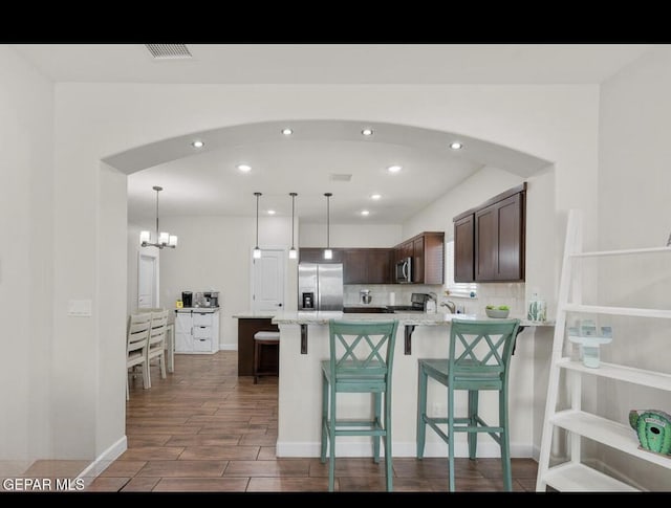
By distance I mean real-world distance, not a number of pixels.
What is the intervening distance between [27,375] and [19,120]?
5.08 ft

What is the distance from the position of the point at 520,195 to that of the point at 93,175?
3.19m

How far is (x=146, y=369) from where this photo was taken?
5.00 metres

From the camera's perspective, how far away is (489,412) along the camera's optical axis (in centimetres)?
319

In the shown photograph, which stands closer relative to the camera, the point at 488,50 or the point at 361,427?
the point at 488,50

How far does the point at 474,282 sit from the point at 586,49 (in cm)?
237

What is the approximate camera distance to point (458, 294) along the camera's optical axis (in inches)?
221

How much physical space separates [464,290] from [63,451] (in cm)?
459

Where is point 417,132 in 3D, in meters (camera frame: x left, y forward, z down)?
(-0.59, 2.96, -0.87)

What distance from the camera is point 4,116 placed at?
92.7 inches

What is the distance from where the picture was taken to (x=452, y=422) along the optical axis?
2537mm

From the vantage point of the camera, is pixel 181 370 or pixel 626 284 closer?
pixel 626 284

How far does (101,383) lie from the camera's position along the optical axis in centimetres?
284

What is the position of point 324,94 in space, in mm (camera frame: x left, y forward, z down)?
(77, 2865, -1110)

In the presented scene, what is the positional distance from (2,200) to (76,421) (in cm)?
150

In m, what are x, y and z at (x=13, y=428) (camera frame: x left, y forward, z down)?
(1.89, 2.40, 1.02)

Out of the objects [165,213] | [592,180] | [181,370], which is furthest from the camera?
[165,213]

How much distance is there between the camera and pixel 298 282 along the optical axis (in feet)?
26.3

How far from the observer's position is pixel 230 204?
22.8 ft

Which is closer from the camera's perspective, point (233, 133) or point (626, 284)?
point (626, 284)

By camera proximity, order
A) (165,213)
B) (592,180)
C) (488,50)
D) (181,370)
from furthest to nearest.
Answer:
(165,213) > (181,370) > (592,180) > (488,50)

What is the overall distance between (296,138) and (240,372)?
371 cm

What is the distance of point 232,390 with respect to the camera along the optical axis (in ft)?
16.4
